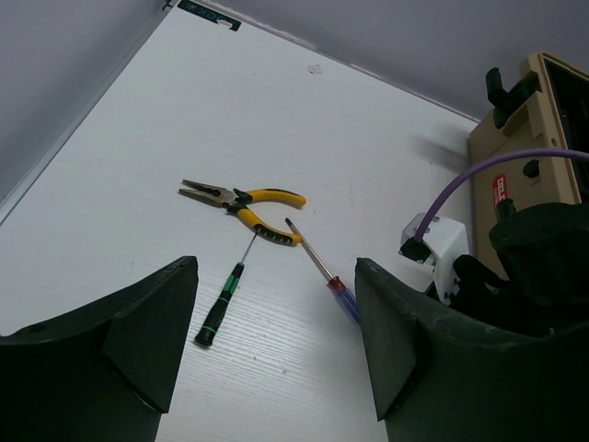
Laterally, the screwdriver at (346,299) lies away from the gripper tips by 7.5 centimeters right.
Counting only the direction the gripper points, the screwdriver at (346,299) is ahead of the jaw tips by 12.3 centimeters.
